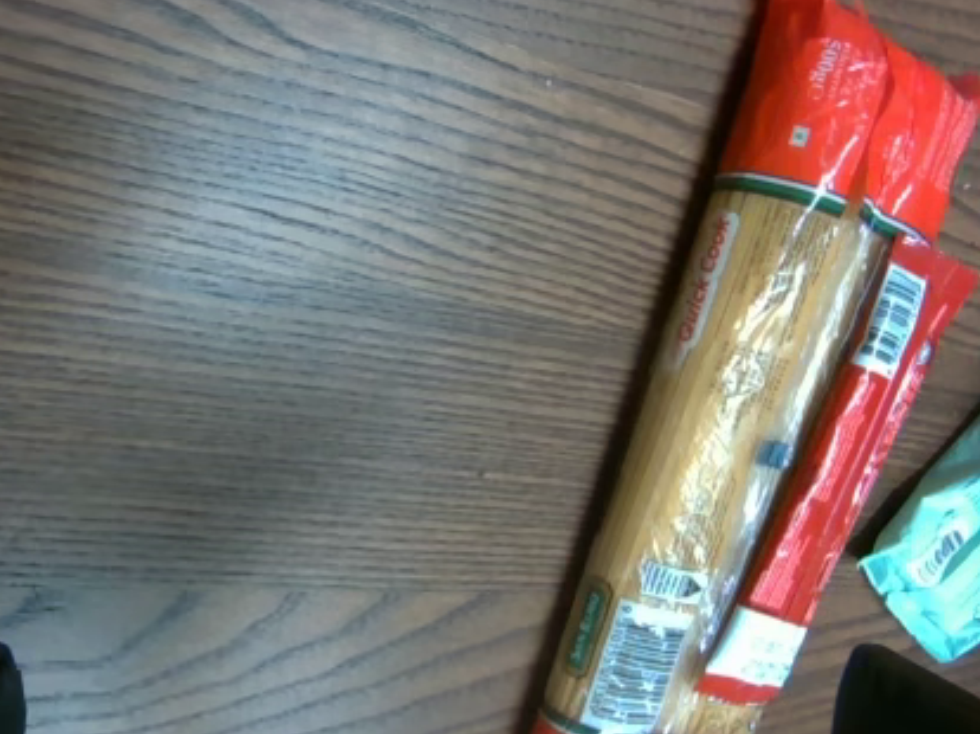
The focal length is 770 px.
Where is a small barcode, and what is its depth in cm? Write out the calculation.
Pixel: (895, 316)
Edge pixels: (875, 369), (911, 272)
Span in pixels = √((911 - 875)² + (369 - 272)²) = 103 px
Actual span ≈ 3.2 cm
Distance from the camera = focal length × actual span / span in pixels = 770 × 3.2 / 103 = 23.9 cm
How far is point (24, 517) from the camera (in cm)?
19.7
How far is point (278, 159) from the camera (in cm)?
20.0
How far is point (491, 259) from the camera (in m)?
0.227
